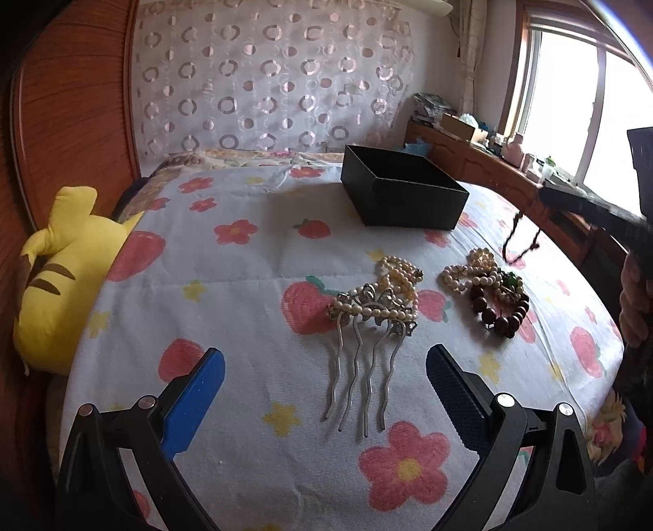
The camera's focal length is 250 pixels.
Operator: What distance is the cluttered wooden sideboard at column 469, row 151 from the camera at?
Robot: Approx. 1383 mm
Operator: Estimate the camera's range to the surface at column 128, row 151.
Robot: Approx. 767 mm
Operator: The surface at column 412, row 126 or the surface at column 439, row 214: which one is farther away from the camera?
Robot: The surface at column 412, row 126
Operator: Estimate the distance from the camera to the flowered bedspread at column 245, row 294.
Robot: Approx. 178 mm
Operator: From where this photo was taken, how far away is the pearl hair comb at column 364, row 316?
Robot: Approx. 170 mm
